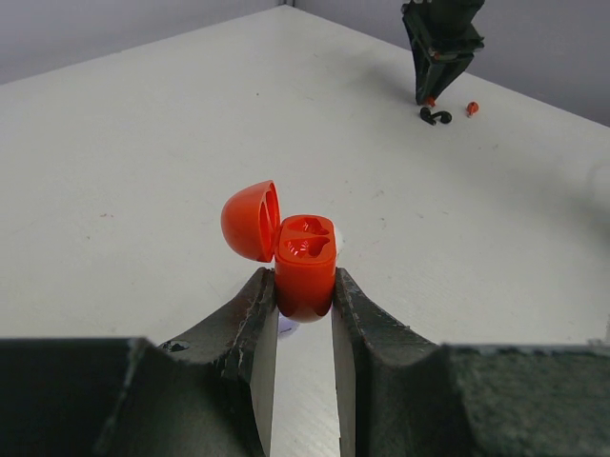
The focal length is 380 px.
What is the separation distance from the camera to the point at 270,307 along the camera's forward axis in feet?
0.37

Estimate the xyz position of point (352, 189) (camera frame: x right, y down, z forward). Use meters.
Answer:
(0.050, -0.046, 0.403)

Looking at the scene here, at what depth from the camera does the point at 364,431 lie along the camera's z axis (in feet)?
0.22

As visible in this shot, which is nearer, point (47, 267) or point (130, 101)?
point (47, 267)

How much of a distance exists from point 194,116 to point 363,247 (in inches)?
10.91

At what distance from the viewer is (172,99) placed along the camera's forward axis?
490 millimetres

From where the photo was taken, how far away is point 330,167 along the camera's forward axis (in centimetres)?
42.6

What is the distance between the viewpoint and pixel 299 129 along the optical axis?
472mm

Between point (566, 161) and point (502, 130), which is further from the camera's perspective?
point (502, 130)

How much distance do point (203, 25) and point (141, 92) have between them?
0.29 m

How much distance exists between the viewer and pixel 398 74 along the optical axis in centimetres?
61.3

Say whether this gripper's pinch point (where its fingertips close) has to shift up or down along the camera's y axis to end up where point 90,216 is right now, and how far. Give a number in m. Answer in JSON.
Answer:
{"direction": "up", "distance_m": 0.032}

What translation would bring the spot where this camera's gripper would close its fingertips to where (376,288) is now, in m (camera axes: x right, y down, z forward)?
(0.061, 0.030, 0.169)

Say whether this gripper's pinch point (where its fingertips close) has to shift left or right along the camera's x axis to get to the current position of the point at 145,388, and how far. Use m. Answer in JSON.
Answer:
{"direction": "left", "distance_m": 0.017}

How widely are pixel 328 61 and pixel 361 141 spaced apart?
0.23 meters

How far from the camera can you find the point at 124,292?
290 millimetres

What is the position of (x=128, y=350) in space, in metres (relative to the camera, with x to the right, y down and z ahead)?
(-0.017, 0.011, 0.035)

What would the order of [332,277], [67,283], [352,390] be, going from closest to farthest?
[352,390]
[332,277]
[67,283]

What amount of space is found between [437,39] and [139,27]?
0.47m

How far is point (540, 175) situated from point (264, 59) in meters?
0.44

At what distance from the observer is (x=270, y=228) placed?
128mm

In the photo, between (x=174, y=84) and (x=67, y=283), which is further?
(x=174, y=84)

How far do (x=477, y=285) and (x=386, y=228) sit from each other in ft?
0.32

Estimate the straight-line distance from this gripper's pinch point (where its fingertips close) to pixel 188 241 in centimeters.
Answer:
21.0

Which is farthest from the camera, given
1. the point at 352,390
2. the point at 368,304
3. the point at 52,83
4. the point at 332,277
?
the point at 52,83

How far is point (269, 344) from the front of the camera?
112mm

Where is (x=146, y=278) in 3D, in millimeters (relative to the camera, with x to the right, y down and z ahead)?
(-129, 37, 301)
